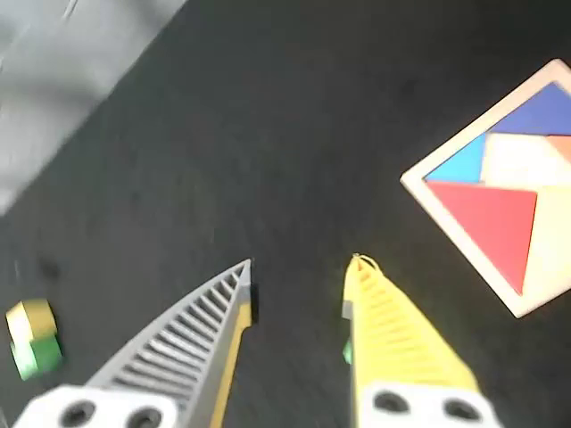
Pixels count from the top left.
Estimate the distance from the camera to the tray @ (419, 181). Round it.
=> The camera is 11 inches from the tray @ (419, 181).
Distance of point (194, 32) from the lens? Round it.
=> I'd estimate 15 inches.
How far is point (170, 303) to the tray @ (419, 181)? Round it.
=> Estimated: 10 inches.
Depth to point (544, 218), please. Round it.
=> Its depth is about 10 inches.
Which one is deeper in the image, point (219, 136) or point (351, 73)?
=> Point (219, 136) lies farther out.
